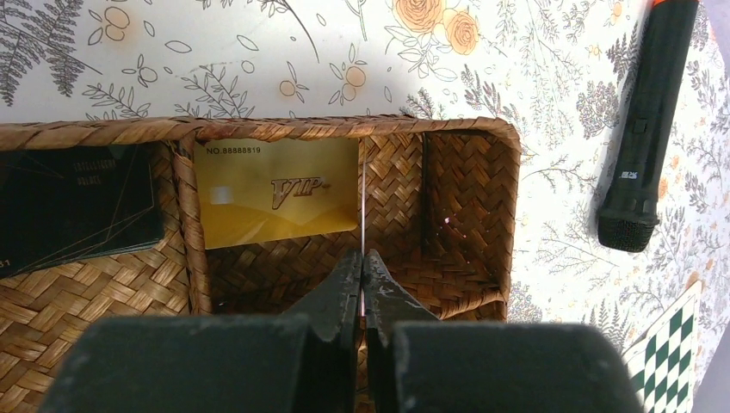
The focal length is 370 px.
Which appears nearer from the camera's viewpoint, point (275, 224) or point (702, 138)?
point (275, 224)

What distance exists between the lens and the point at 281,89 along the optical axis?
0.644 ft

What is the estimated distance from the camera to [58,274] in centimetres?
16.4

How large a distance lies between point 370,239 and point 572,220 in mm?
229

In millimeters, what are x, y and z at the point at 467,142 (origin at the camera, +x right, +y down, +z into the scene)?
(56, -38, 208)

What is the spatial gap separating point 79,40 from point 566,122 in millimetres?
340

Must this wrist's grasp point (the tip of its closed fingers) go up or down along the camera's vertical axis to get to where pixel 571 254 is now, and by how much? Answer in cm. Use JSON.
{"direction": "down", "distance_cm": 2.5}

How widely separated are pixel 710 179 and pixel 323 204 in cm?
58.2

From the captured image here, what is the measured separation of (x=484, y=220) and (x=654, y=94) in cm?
26.0

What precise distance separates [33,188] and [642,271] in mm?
578

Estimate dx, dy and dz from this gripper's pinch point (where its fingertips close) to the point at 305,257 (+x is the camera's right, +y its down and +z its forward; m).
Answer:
(-0.035, 0.009, 0.072)

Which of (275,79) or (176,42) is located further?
(275,79)

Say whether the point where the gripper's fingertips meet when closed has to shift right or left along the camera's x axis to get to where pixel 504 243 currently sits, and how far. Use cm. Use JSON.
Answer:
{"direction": "right", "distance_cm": 7.6}

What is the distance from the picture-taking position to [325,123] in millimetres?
142

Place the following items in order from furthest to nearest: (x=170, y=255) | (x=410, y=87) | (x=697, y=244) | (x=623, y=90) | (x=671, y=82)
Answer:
1. (x=697, y=244)
2. (x=623, y=90)
3. (x=671, y=82)
4. (x=410, y=87)
5. (x=170, y=255)

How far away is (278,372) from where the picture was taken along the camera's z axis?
1.27 inches

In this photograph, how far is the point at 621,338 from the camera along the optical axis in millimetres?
471

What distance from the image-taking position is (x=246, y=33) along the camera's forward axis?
182 millimetres

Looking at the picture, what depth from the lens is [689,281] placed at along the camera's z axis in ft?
1.791

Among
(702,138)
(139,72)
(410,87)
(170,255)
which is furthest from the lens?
(702,138)

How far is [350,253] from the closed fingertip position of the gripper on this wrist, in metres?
0.014

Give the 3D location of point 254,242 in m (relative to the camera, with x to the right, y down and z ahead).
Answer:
(-0.057, 0.016, 0.188)

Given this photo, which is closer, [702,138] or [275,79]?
[275,79]

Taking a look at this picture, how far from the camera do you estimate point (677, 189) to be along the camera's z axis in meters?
0.460

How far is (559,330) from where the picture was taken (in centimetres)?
3.4

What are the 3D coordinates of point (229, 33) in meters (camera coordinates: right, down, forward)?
(-0.067, -0.086, 0.178)

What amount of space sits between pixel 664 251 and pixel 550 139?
306 mm
